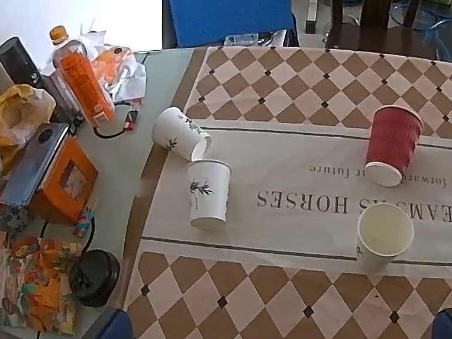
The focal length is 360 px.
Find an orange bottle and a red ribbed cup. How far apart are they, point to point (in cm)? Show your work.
Orange bottle: at (82, 76), depth ≈ 55.6 cm
Red ribbed cup: at (392, 144), depth ≈ 53.5 cm
Gap across the image ≈ 54.6 cm
Depth gap = 55.6 − 53.5 = 2.1 cm
Distance = √(gap across the image² + depth gap²) = √(54.6² + 2.1²) = 54.6 cm
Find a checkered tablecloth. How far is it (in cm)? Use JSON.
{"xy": [277, 335], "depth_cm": 46.6}
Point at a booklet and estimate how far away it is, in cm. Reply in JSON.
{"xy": [26, 287], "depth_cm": 45.4}
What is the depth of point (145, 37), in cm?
105.3
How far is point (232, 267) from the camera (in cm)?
51.8
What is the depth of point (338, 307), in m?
0.482
